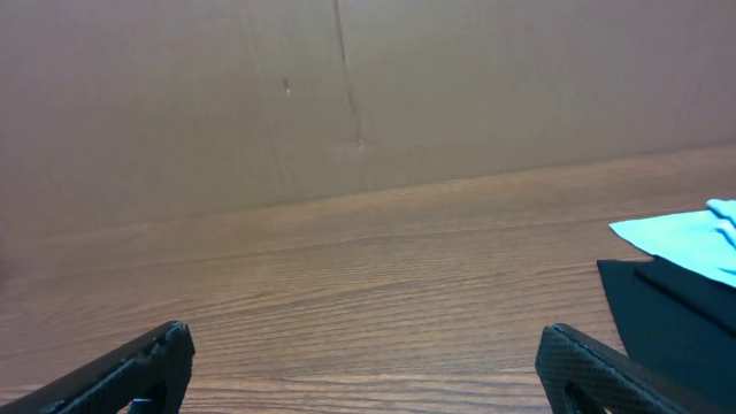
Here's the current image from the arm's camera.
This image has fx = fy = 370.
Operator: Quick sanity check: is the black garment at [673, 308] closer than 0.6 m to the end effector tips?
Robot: Yep.
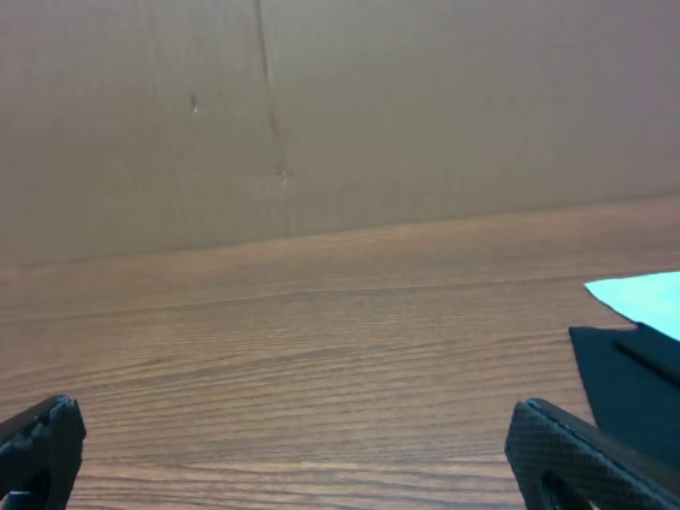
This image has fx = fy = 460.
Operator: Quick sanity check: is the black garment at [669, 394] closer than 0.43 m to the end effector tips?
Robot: Yep.
